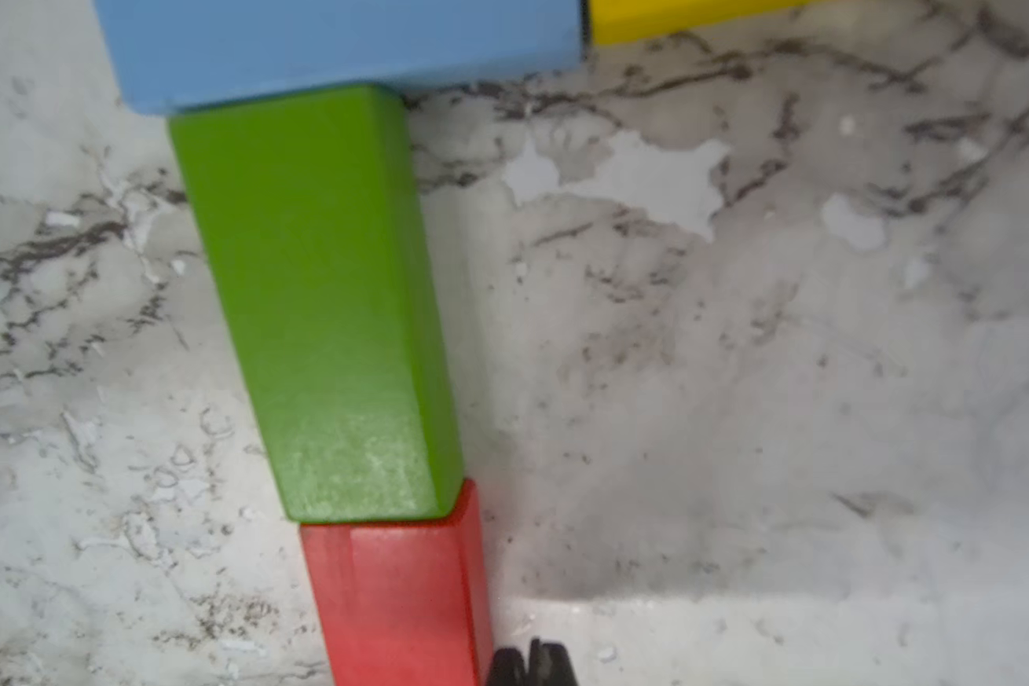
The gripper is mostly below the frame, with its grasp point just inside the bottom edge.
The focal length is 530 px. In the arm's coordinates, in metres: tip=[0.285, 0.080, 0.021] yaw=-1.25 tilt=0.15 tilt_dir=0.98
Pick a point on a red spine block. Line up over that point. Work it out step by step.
Red spine block: at (402, 631)
Where the gripper would land: (525, 611)
Gap right in the image ≈ -0.022 m
Gap up in the image ≈ 0.007 m, after correcting for the viewing angle (in raw pixels, the point is below the landing spot)
Image right, in the arm's axes = (cos(yaw), sin(yaw)) = (cos(-1.25), sin(-1.25)) = (0.315, -0.949)
Image up, in the arm's axes = (-sin(yaw), cos(yaw)) = (0.949, 0.315)
Move = gap right × image right + gap up × image up = -0.022 × (0.315, -0.949) + 0.007 × (0.949, 0.315) = (0.000, 0.023) m
Target = tip + move = (0.285, 0.080) + (0.000, 0.023) = (0.285, 0.103) m
Length of the move = √(0.000² + 0.023²) = 0.023 m
Lined up before the move (within 0.02 m)? 0.023 ≥ 0.02, so no
